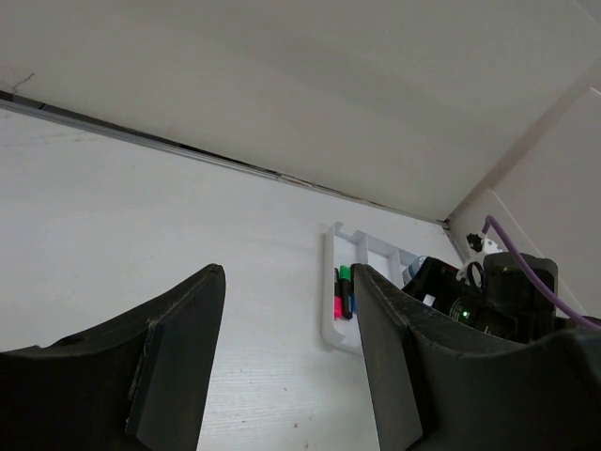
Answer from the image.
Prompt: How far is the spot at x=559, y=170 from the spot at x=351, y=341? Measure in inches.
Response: 26.4 inches

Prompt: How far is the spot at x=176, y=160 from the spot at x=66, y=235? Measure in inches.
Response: 10.2 inches

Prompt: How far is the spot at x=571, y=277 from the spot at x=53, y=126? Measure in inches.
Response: 41.5 inches

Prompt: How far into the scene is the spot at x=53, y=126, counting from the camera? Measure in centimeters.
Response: 60.4 centimeters

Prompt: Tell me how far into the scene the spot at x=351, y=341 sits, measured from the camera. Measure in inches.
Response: 23.1 inches

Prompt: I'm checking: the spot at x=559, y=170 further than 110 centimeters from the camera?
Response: no

